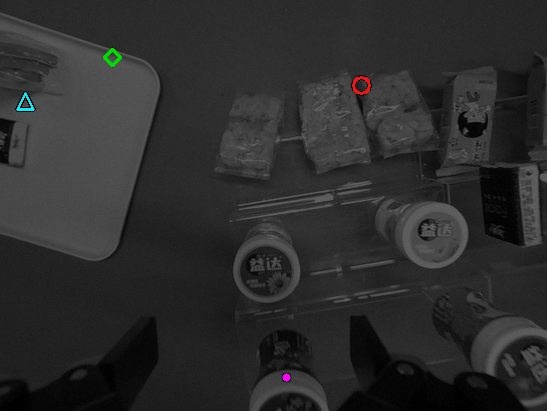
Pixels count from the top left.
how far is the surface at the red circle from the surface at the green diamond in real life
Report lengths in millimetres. Roughly 314 mm
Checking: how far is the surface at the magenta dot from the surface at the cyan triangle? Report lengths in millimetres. Roughly 455 mm
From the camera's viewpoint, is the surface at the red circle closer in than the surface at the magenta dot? Nope
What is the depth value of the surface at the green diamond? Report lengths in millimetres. Roughly 412 mm
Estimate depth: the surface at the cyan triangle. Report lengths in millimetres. Roughly 417 mm
